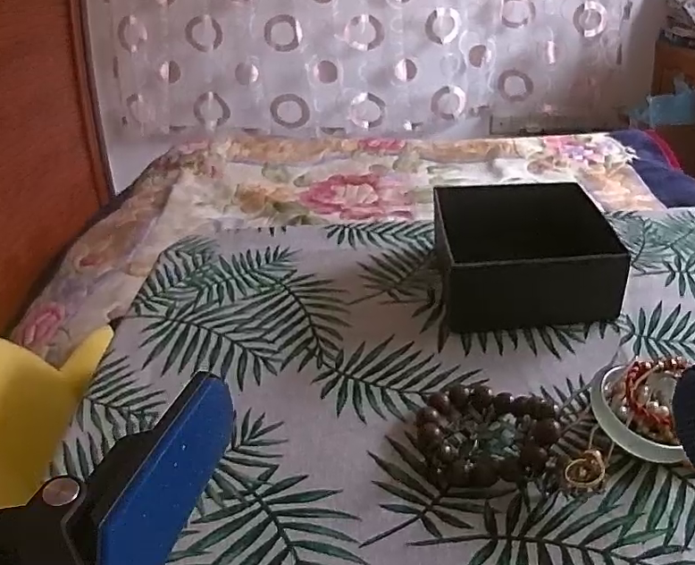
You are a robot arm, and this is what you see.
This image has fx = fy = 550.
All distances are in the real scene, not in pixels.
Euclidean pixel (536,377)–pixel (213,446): 26.7 cm
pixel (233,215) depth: 119.3 cm
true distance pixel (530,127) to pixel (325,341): 207.3 cm
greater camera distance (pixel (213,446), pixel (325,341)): pixel (325,341)
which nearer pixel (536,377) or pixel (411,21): pixel (536,377)
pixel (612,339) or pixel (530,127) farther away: pixel (530,127)
